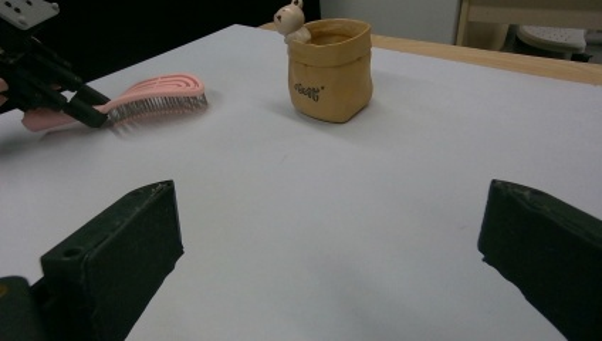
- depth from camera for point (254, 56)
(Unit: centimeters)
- 49.0 centimeters.
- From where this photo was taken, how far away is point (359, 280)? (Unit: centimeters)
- 17.5 centimeters.
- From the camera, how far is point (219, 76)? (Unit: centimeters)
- 45.1 centimeters.
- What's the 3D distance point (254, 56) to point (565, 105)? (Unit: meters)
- 0.397 meters.
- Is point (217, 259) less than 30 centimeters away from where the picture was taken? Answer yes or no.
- Yes.
